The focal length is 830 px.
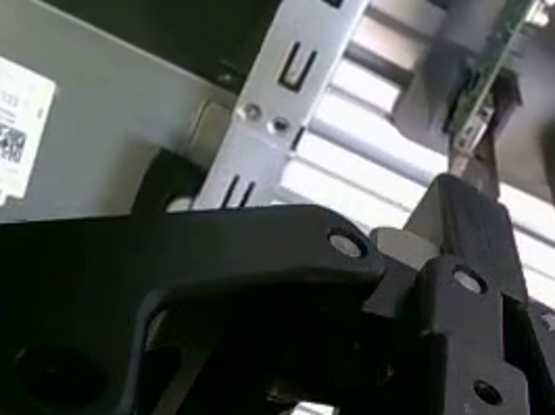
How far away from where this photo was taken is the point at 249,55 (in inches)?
9.18

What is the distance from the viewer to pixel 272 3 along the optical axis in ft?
0.910

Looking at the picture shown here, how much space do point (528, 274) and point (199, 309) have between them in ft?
1.097

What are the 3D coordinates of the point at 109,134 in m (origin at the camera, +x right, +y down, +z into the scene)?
(-0.042, -0.018, 0.224)

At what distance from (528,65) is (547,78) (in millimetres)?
10

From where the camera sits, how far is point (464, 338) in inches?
3.94

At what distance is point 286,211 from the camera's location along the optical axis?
0.382ft

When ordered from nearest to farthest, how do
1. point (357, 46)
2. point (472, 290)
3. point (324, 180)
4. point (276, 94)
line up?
point (472, 290), point (276, 94), point (357, 46), point (324, 180)

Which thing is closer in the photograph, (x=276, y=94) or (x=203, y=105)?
(x=276, y=94)

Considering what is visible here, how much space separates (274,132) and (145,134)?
40 millimetres

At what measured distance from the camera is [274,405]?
0.108 metres

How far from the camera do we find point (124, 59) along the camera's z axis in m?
0.214

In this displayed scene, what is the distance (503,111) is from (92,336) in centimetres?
26.9

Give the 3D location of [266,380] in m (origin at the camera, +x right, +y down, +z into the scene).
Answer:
(-0.001, 0.023, 0.113)

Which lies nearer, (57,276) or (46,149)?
(57,276)

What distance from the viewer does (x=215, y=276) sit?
0.318 feet

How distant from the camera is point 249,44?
0.790ft

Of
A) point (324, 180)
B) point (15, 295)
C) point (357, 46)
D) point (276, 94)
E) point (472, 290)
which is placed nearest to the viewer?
point (15, 295)

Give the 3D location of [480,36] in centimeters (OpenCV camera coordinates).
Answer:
(8.6, -7.3, 34.5)

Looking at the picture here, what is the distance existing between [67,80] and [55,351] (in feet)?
0.502

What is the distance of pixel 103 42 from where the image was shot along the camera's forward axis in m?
0.213

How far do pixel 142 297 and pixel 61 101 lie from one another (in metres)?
0.146

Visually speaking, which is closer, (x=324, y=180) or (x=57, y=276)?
(x=57, y=276)
